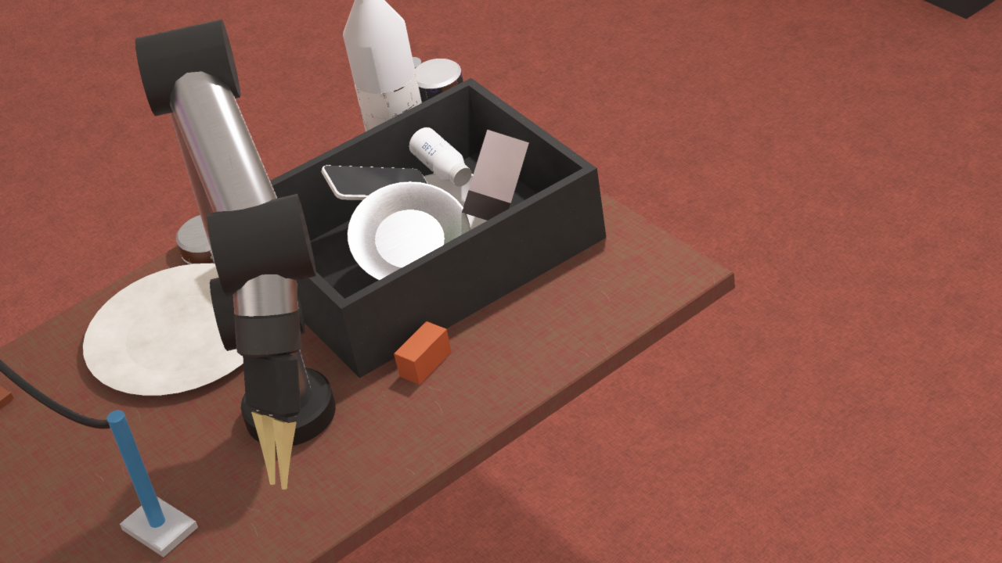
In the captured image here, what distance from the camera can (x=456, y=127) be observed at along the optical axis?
2.598 m

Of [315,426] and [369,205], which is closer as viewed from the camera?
[315,426]

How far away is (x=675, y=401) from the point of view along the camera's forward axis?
3356 millimetres

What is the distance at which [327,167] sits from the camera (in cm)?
246.0

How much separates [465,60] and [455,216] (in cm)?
195.8

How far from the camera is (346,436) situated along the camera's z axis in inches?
88.16

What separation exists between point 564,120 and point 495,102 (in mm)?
1561

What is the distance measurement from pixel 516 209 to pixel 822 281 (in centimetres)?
135.8

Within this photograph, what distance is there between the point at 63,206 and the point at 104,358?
5.865ft

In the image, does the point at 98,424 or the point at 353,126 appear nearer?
the point at 98,424

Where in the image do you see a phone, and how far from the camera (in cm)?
(365, 180), 246.5 cm

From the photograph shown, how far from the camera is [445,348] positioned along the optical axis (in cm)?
231.5

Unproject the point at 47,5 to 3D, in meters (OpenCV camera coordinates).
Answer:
(-1.208, -0.737, 4.807)

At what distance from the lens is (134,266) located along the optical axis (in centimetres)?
389.8

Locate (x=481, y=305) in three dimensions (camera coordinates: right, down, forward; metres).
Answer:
(-0.026, 0.032, 2.382)

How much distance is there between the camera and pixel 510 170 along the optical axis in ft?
7.807

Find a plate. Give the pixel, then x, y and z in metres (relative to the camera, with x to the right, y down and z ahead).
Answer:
(403, 226), at (-0.131, -0.074, 2.418)

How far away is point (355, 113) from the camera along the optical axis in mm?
4218

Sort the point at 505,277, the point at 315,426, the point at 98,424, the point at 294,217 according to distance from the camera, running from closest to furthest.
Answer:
the point at 294,217
the point at 98,424
the point at 315,426
the point at 505,277
